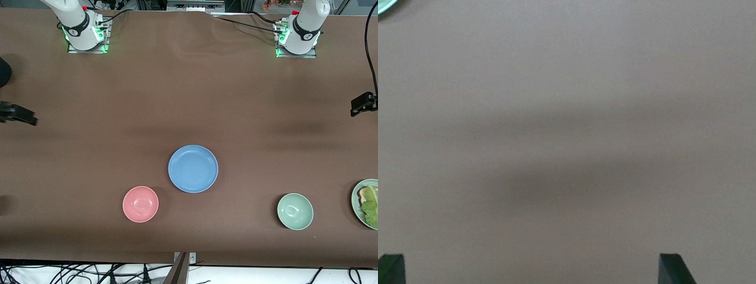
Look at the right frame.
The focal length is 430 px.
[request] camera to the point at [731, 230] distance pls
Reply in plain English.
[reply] The point at [731, 230] sits 22.8 inches from the camera.
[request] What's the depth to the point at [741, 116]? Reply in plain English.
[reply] The range from the camera to the point at [741, 116] is 21.3 inches.
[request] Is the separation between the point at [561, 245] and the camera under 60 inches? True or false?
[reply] true
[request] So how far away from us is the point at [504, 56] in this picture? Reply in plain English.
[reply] Looking through the camera, the point at [504, 56] is about 20.4 inches away.
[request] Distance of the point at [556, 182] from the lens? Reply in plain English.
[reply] From where the picture was taken, the point at [556, 182] is about 22.1 inches away.
